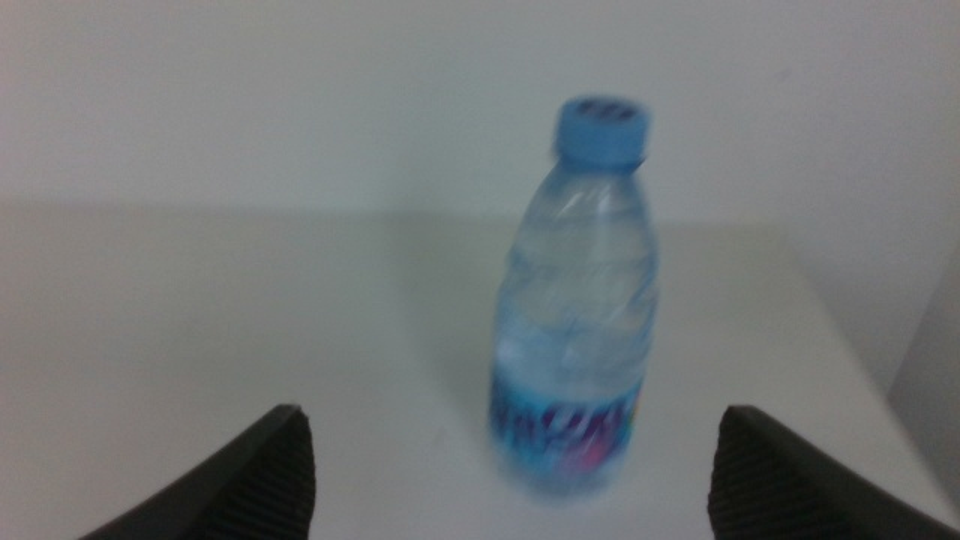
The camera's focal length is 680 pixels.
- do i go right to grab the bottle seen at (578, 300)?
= Yes
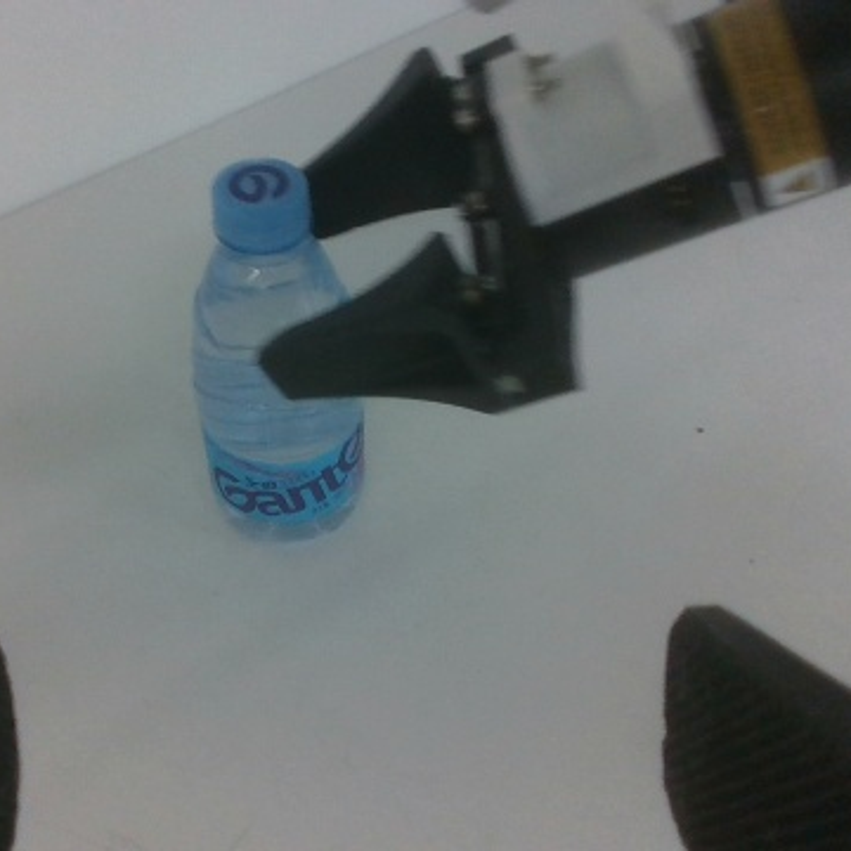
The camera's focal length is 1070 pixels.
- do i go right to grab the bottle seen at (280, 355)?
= No
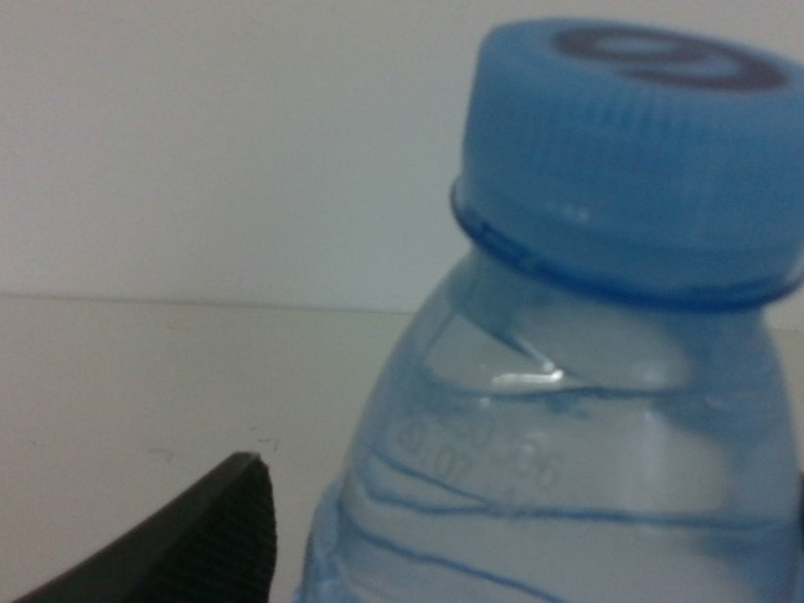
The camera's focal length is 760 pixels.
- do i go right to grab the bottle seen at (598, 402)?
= Yes
